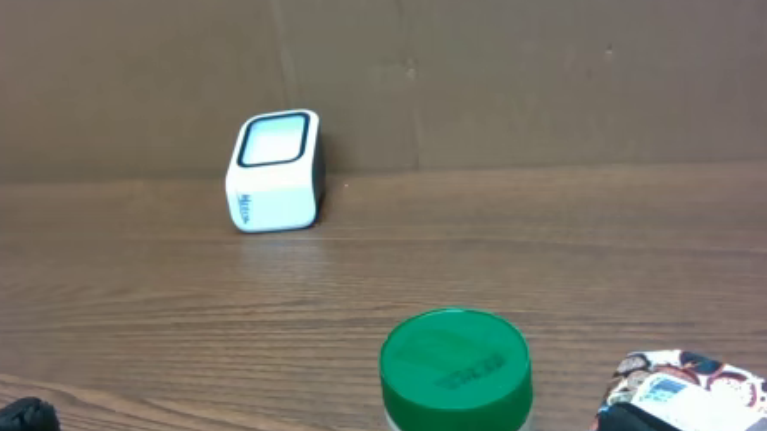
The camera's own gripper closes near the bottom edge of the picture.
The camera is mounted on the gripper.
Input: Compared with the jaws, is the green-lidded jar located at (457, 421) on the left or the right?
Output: right
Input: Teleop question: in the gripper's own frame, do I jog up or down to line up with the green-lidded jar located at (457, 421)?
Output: down
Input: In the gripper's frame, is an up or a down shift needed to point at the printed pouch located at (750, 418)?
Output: down
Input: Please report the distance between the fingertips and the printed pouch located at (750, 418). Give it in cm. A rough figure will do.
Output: 25 cm
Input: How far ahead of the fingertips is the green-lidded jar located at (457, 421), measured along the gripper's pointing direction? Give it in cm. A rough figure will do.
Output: 10 cm
